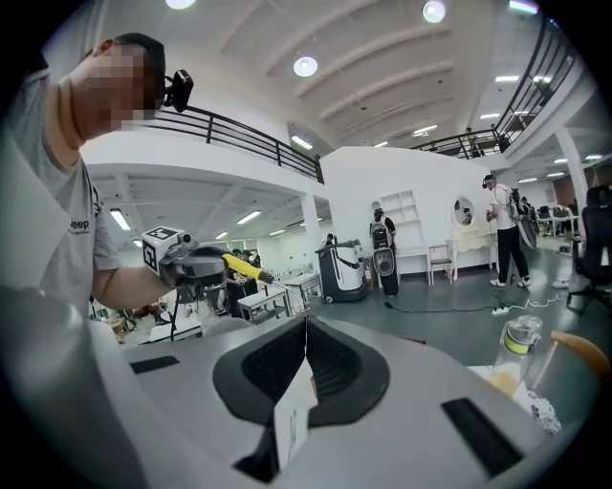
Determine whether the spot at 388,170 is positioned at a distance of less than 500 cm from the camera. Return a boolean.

True

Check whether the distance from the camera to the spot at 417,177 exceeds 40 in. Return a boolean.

True

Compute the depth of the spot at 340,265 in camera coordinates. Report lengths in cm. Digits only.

238.6

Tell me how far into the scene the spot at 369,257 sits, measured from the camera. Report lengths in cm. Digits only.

274.5

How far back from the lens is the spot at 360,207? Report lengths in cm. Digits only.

323.1

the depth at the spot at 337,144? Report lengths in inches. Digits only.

204.2

